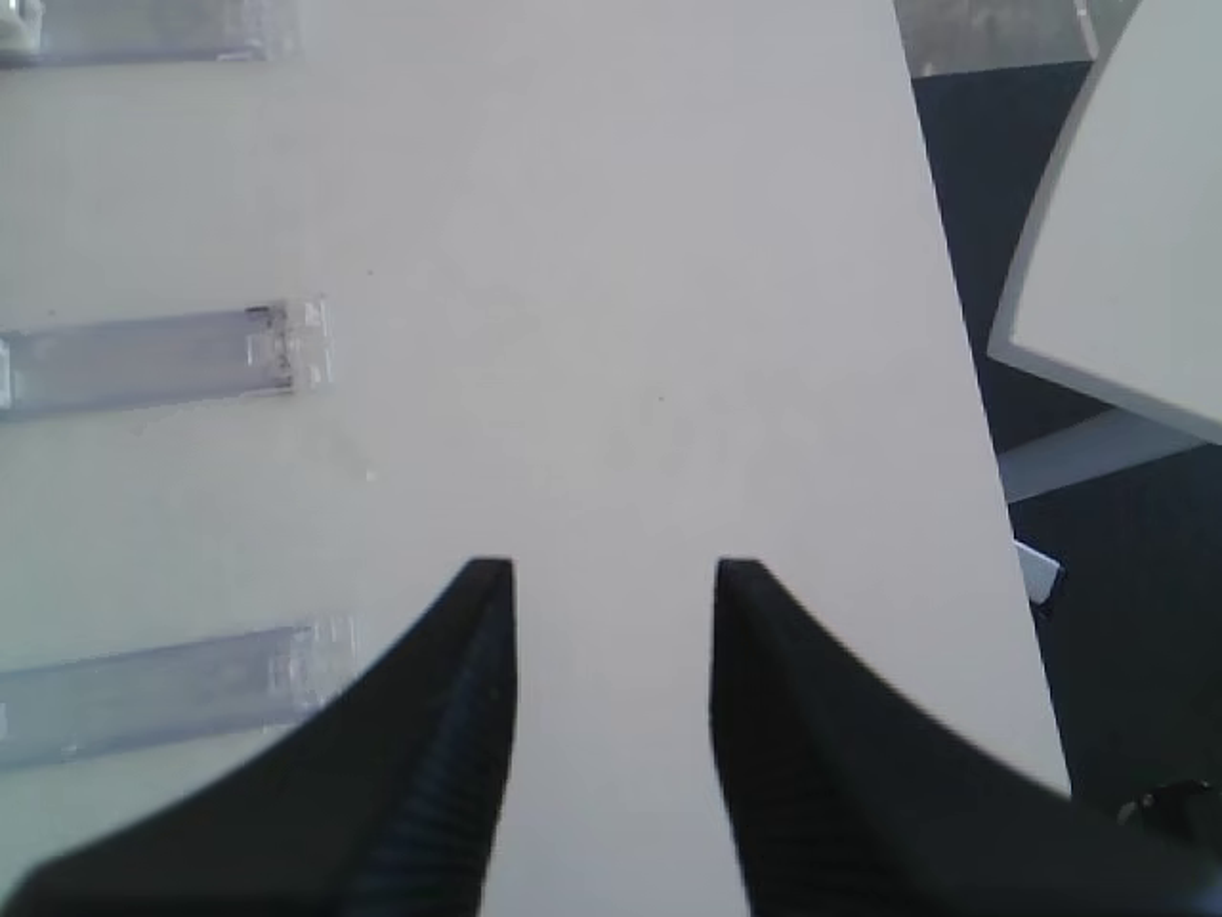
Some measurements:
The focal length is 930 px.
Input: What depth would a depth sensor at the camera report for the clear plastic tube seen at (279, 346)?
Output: 37.5 centimeters
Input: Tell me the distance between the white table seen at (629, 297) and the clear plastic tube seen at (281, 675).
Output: 20.5 centimeters
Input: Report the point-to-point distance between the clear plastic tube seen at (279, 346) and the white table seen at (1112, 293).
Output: 42.7 centimeters
